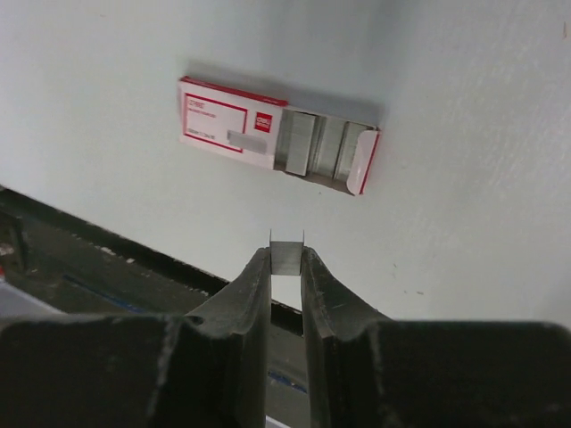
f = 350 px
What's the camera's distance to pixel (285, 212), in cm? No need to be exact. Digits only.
23
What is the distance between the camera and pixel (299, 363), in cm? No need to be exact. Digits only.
29
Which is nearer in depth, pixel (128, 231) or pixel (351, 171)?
pixel (351, 171)
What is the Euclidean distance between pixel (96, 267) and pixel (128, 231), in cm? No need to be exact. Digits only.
7
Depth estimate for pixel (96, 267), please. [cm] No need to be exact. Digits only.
33
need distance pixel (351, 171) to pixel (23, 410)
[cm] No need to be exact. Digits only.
18
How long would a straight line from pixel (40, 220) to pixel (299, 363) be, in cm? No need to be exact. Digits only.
27
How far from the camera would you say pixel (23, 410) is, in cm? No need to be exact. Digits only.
3
